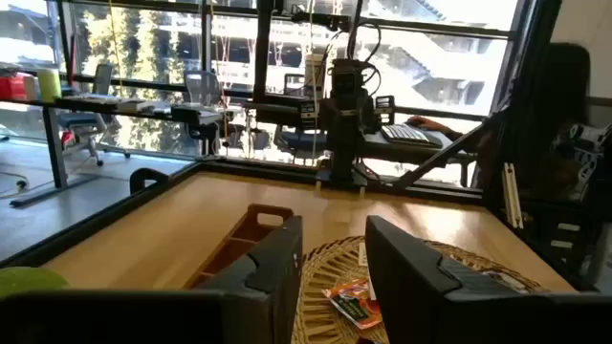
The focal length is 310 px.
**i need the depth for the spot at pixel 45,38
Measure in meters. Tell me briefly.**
Maybe 3.41 meters.

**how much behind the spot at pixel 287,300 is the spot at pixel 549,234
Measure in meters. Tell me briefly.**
Around 0.68 meters, I think.

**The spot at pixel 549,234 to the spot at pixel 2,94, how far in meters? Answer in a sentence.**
It's about 3.12 meters.

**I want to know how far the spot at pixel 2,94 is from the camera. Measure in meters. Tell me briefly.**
Somewhere near 2.12 meters.

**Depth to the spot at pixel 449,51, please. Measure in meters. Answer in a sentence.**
The depth is 2.76 meters.

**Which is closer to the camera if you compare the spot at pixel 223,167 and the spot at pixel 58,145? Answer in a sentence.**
It looks like the spot at pixel 223,167 is nearer.

